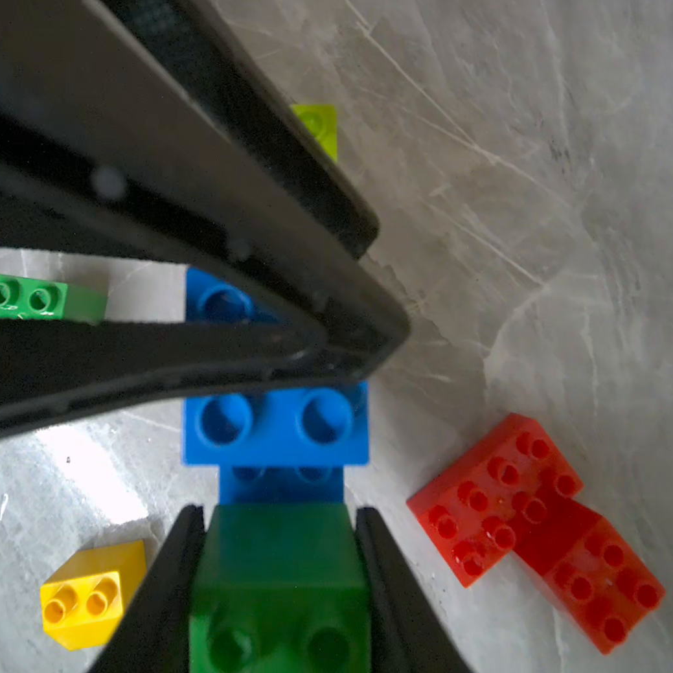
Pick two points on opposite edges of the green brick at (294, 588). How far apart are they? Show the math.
Real span ~ 3.0 cm
Opposite edges: (192, 588), (367, 588)
Apparent span = 367 - 192 = 175 px
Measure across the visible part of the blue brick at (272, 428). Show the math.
Real span ~ 3.2 cm
Opposite edges: (183, 433), (367, 423)
Apparent span = sqrt((367 - 183)**2 + (433 - 423)**2) = 184 px
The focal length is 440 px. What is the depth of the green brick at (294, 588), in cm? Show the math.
Depth = focal length * real span / apparent span = 440 * 3.0 / 175 = 7.5 cm
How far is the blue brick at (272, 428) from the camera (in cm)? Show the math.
Depth = focal length * real span / apparent span = 440 * 3.2 / 184 = 7.7 cm
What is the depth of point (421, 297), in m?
0.210
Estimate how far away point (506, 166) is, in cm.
21.7
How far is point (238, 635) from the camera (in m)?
0.074
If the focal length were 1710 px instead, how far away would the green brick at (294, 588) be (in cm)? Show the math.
Depth = focal length * real span / apparent span = 1710 * 3.0 / 175 = 29.3 cm
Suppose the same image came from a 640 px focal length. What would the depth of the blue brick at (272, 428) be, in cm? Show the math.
Depth = focal length * real span / apparent span = 640 * 3.2 / 184 = 11.1 cm
